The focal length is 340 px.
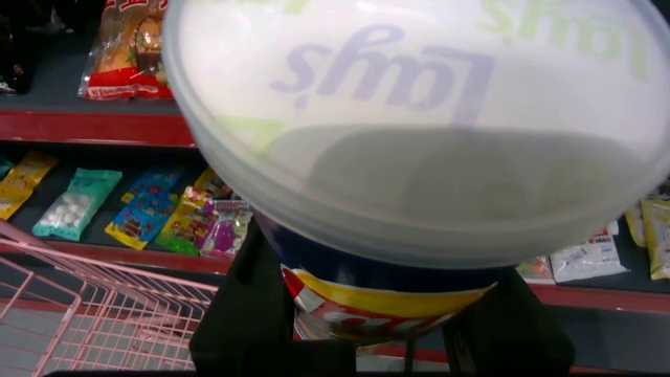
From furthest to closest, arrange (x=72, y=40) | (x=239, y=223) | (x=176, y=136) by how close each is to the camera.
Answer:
1. (x=239, y=223)
2. (x=72, y=40)
3. (x=176, y=136)

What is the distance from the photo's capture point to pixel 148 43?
0.42m

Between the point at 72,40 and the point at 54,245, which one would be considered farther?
the point at 54,245

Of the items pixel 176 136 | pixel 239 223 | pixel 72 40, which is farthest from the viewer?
pixel 239 223

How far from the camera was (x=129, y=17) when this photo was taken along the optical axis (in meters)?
0.43

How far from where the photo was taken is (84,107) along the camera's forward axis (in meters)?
0.45

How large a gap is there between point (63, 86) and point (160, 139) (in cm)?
18.9

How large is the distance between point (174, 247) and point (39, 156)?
1.763 feet

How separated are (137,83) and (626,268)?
3.009ft

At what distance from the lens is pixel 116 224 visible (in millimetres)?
774

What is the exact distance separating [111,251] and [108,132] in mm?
435

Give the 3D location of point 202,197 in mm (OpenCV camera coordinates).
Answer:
(-315, 7, 822)

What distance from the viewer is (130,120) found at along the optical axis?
0.43 m

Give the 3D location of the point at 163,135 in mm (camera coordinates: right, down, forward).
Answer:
(-215, -75, 432)

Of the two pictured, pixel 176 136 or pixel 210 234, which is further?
pixel 210 234

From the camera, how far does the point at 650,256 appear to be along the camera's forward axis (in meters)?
0.69

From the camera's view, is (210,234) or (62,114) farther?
(210,234)

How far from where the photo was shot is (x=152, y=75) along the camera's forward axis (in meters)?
0.43

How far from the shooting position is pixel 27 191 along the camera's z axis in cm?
87.5

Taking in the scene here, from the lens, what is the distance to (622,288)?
0.66 m

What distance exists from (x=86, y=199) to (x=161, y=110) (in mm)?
565

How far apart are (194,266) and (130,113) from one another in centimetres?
42.0

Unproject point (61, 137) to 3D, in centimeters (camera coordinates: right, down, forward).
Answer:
(-36.8, -7.7, 46.1)
